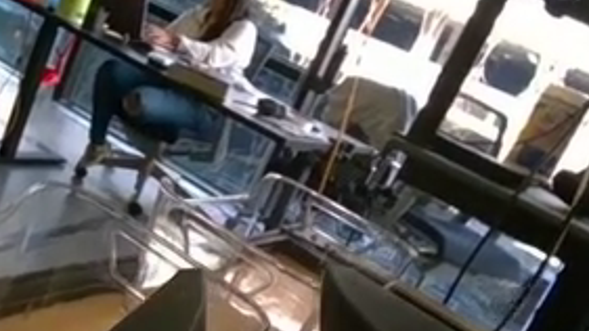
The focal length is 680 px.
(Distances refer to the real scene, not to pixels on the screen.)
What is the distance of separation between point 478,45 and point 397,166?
25.4 cm

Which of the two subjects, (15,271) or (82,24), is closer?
(15,271)

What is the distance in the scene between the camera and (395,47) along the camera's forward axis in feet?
12.069

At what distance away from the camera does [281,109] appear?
253.9 cm

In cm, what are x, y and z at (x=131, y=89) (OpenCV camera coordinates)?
(-79.6, -37.1, 322.6)

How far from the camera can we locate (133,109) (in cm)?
319.5

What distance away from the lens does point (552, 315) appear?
1.156 metres

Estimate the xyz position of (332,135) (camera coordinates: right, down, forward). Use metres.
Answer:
(0.126, -0.109, 2.529)

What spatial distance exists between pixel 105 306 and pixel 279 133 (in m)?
1.673

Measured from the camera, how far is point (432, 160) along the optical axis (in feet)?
3.933

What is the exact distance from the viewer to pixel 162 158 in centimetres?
354.9

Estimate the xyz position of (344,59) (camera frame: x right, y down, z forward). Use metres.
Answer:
(0.253, -0.567, 3.758)

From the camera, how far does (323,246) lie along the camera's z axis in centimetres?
88.7

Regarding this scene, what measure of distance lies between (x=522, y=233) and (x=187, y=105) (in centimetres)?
225.3

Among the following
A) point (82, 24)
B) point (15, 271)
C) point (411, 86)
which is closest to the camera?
point (15, 271)

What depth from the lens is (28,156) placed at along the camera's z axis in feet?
11.127

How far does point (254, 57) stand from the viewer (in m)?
3.888

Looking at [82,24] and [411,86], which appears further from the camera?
[411,86]

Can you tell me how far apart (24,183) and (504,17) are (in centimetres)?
246.7

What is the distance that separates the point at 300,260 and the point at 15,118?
2813 millimetres

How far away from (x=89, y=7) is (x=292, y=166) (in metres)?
1.008

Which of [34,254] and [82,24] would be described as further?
[82,24]

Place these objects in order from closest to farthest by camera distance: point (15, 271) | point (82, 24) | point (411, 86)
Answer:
point (15, 271) → point (82, 24) → point (411, 86)
